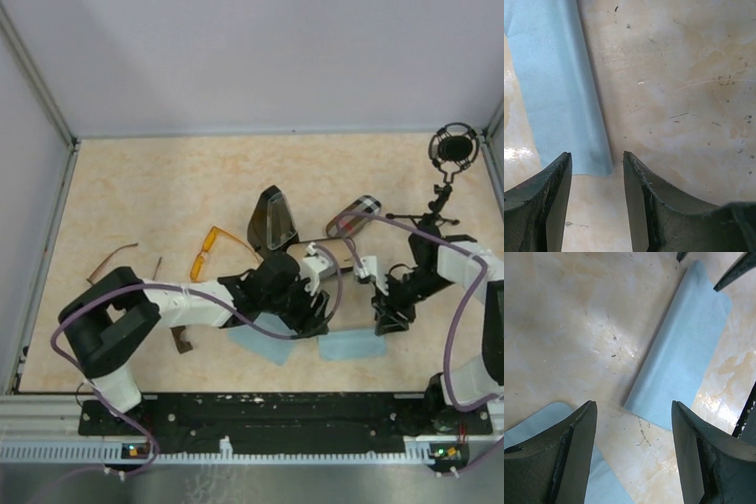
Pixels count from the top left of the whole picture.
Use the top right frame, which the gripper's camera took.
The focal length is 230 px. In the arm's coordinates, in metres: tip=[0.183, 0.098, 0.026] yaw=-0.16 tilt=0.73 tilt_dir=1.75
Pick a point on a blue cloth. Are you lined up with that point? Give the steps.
Blue cloth: at (552, 78)
Spot straight below the gripper: (603, 152)
Gap right in the picture ≈ -0.040 m
Gap up in the picture ≈ 0.051 m
Picture right, in the arm's axes = (cos(yaw), sin(yaw)) = (cos(-0.16), sin(-0.16)) = (0.987, -0.159)
Picture up, in the arm's axes = (-sin(yaw), cos(yaw)) = (0.159, 0.987)
Move = gap right * picture right + gap up * picture up = -0.040 * (0.987, -0.159) + 0.051 * (0.159, 0.987) = (-0.031, 0.057) m
New position = tip + move = (0.183, 0.098) + (-0.031, 0.057) = (0.152, 0.155) m
Distance to move = sqrt((-0.031)^2 + 0.057^2) = 0.065 m
Lined up (within 0.02 m)? 0.065 >= 0.02, so no
